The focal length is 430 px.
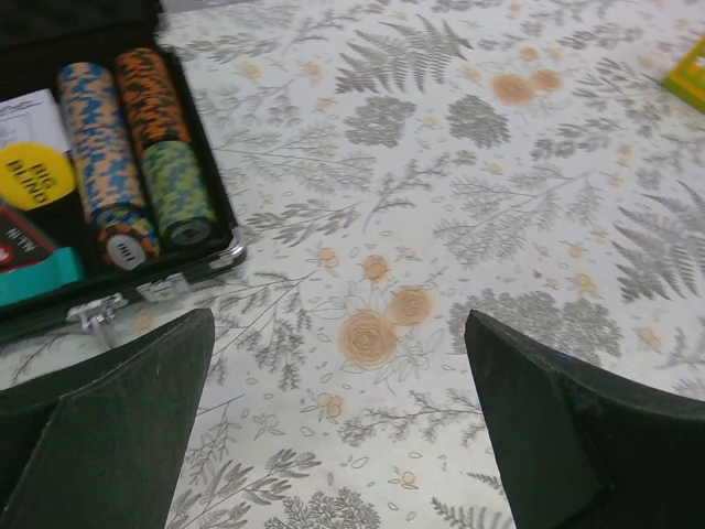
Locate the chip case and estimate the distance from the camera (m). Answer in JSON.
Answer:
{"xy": [134, 165], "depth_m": 0.309}

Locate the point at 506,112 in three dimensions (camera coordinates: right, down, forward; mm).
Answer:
(152, -146, 403)

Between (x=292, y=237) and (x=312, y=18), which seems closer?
(x=292, y=237)

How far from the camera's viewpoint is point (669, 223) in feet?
1.20

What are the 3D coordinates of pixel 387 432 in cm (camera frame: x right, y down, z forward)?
(2.8, 10.7, 28.2)

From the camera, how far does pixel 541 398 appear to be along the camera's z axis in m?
0.09

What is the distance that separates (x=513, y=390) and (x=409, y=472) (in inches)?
7.53

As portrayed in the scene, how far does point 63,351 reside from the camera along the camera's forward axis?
28.7 cm

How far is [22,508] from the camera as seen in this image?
0.07 metres

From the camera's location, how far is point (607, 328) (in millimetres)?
323

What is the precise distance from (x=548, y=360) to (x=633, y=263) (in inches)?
12.39

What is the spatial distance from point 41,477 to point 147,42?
0.38 meters

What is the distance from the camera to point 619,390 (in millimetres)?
81

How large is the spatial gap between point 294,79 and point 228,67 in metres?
0.06

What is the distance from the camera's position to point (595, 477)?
74 mm

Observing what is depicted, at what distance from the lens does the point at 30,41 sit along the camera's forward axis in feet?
1.10

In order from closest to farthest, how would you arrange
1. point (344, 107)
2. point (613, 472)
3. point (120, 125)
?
1. point (613, 472)
2. point (120, 125)
3. point (344, 107)

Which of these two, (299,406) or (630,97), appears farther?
(630,97)
